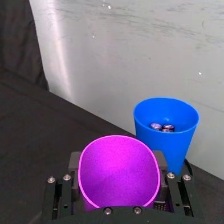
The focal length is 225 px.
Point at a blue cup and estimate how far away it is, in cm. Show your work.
Pixel: (175, 147)
Endpoints: (134, 122), (190, 142)
Apparent size = sqrt((190 - 134)^2 + (142 - 122)^2) = 59 px
Actual size ≈ 5.4 cm
Depth = focal length * actual size / apparent size = 225 * 5.4 / 59 = 20.6 cm
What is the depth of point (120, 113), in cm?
90.1
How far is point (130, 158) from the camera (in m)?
0.163
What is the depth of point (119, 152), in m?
0.165
